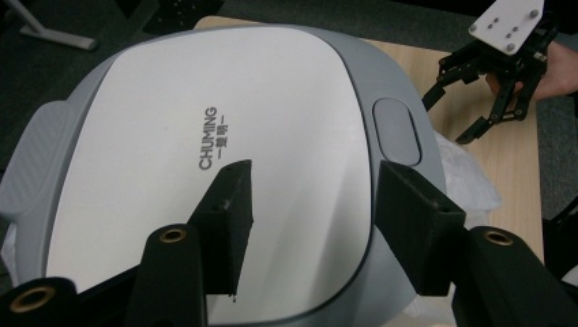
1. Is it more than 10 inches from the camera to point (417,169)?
No.
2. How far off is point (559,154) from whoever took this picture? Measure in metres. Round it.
1.12 metres.
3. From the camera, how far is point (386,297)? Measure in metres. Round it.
0.12 metres.
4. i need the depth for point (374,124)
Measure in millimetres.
152 millimetres.
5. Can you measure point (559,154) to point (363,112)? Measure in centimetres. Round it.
138 centimetres.
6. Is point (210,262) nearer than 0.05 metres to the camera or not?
No.
